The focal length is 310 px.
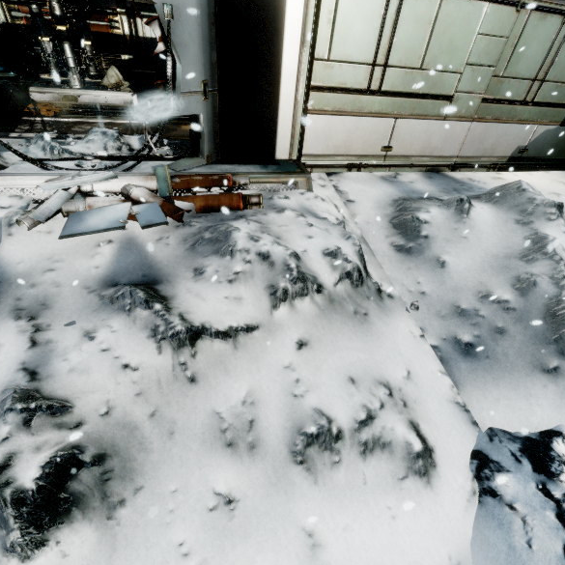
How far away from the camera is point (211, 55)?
14.9ft

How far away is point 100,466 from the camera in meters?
2.20

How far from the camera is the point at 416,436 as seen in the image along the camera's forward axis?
278cm

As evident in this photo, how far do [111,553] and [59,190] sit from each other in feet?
13.2

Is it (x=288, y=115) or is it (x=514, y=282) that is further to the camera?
(x=288, y=115)

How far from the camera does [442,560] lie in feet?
8.03

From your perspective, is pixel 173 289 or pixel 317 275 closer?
pixel 173 289

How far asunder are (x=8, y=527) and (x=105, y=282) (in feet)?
6.94

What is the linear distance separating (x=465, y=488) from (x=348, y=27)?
617cm

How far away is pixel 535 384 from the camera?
11.4ft

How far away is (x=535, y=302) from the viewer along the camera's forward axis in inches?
153

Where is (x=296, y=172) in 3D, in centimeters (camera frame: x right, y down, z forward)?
(26, -196, 550)

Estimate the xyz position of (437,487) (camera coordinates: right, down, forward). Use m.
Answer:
(1.34, 1.77, 2.69)

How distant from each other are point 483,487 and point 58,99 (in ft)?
43.0

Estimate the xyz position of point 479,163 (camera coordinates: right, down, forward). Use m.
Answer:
(4.51, -2.72, 7.09)

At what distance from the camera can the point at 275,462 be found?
2.55 m

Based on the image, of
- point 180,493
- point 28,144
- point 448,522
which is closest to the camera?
point 180,493

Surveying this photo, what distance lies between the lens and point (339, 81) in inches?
207

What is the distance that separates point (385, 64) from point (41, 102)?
9957mm

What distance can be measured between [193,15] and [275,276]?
3.77 m

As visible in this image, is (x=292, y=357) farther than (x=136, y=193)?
No

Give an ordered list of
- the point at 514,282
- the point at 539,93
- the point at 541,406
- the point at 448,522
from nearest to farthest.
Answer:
the point at 448,522 → the point at 541,406 → the point at 514,282 → the point at 539,93

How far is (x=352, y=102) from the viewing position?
217 inches
